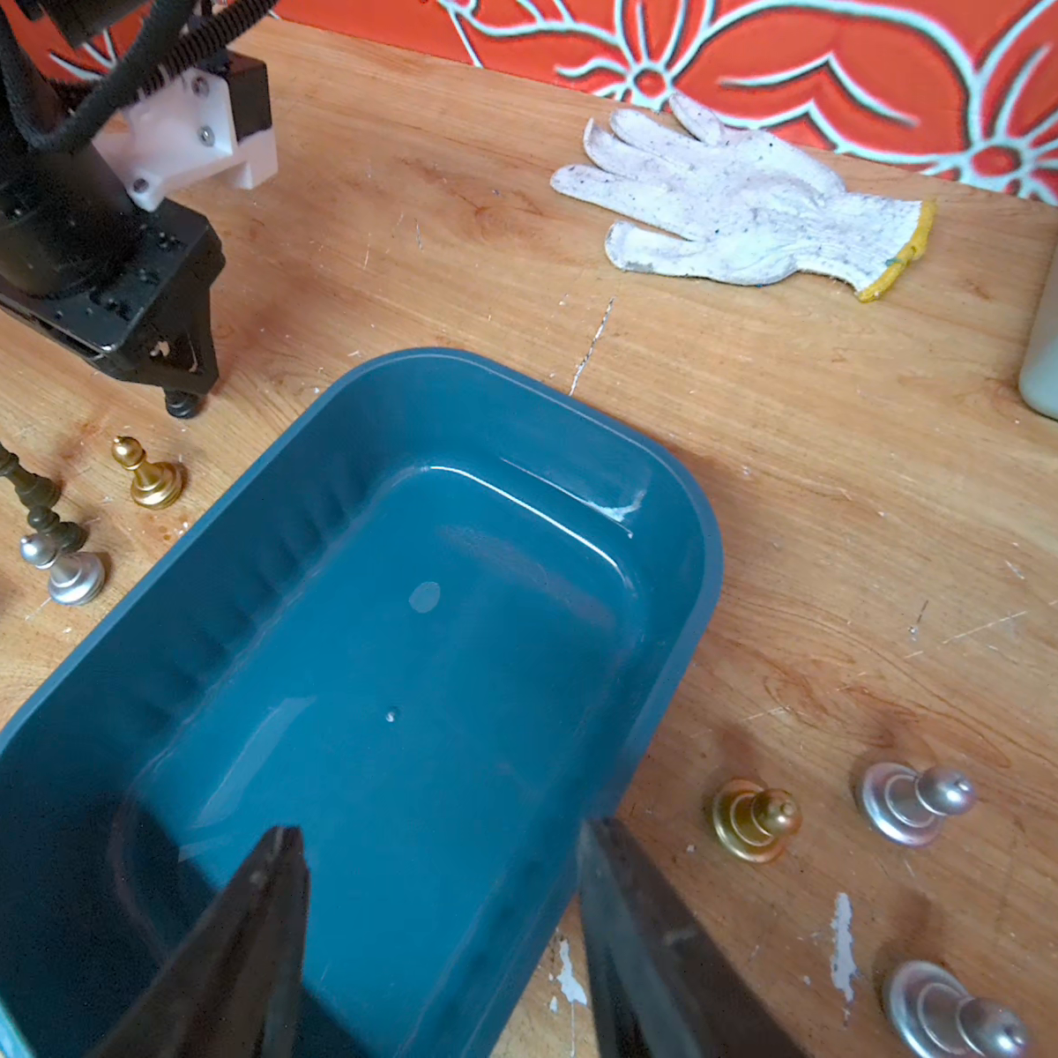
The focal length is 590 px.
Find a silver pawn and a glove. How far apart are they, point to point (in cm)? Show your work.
Silver pawn: pixel (910, 799), depth ≈ 20.0 cm
Glove: pixel (756, 211), depth ≈ 35.7 cm
Offset across the image ≈ 26.2 cm
Depth offset = 35.7 − 20.0 = 15.7 cm
Distance = √(offset across the image² + depth offset²) = √(26.2² + 15.7²) = 30.5 cm
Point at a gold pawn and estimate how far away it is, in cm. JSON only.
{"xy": [157, 479], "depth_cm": 30.8}
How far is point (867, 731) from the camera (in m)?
0.225
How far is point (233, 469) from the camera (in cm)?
32.0
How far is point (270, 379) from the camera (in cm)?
35.1
